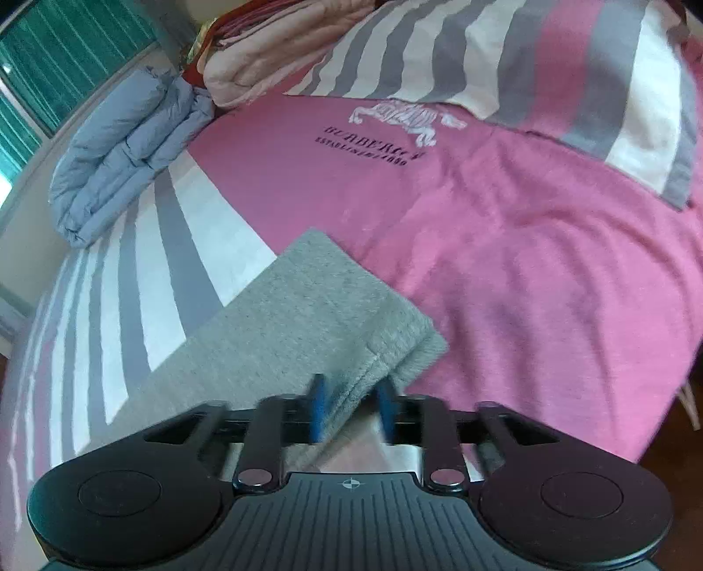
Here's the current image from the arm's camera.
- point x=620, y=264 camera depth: 6.2 in.
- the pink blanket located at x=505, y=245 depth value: 8.0 in.
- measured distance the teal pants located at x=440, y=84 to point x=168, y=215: Teal pants not visible.
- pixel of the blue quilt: x=123, y=153
